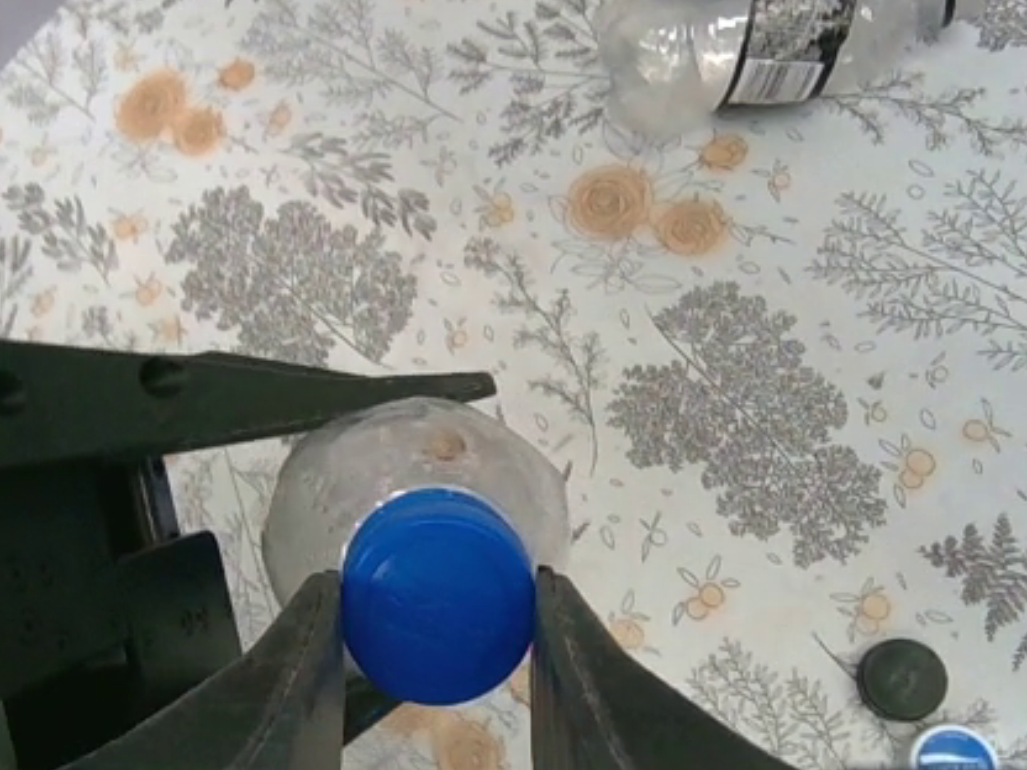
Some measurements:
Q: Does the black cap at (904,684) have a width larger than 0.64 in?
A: yes
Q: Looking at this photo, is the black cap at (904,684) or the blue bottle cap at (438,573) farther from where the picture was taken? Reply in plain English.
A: Measured from the camera, the farther of the black cap at (904,684) and the blue bottle cap at (438,573) is the black cap.
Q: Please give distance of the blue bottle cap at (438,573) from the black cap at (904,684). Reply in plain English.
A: The vector from the blue bottle cap at (438,573) to the black cap at (904,684) has a length of 10.7 in.
